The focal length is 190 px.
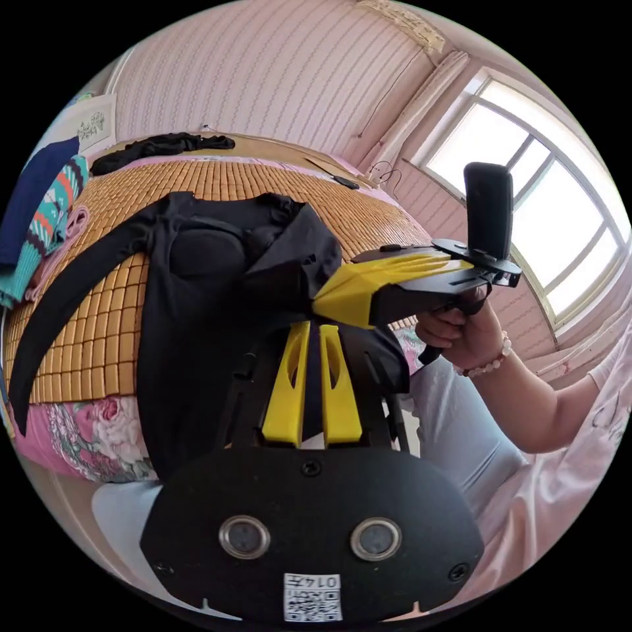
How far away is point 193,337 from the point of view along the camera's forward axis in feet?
0.783

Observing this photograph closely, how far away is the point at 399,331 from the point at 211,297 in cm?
42.3

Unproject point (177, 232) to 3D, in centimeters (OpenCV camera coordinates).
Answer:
(-30.0, -18.8, 30.1)

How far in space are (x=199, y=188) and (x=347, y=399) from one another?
28.49 inches

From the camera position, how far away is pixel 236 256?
1.075 ft

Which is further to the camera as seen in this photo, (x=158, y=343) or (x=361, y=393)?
(x=158, y=343)

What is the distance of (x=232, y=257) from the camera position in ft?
1.058

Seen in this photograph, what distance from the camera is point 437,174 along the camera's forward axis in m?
1.498

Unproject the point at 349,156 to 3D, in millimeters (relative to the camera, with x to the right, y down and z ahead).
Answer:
(395, -2093, 1785)

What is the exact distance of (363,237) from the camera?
64.7cm

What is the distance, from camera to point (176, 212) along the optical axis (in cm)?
32.3

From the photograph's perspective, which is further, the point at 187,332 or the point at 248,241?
the point at 248,241

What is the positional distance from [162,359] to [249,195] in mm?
577

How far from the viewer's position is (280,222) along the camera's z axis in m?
0.473

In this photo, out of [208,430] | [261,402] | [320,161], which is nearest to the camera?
[261,402]

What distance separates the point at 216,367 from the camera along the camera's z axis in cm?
23.4

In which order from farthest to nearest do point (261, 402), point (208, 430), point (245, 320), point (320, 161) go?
point (320, 161), point (245, 320), point (208, 430), point (261, 402)

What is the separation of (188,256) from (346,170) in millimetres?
1687

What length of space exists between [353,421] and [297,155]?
1.698m

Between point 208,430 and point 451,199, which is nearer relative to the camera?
point 208,430

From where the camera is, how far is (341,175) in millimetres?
1142

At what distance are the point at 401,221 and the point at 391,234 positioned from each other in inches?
15.33

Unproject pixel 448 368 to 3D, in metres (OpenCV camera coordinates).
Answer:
(0.360, 0.132, 0.429)
